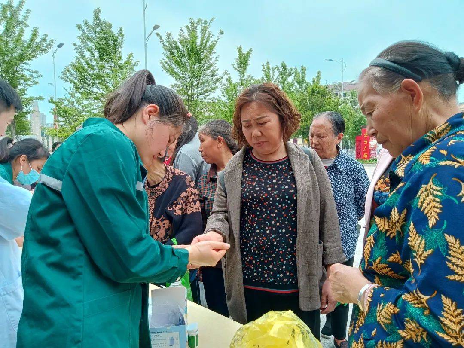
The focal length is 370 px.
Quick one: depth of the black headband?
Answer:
0.92 meters
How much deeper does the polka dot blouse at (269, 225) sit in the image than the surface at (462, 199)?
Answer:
0.71 meters
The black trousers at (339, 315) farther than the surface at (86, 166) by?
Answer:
1.21 meters
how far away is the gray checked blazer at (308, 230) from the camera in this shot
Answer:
1.44 meters
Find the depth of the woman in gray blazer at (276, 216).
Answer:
1.46 meters
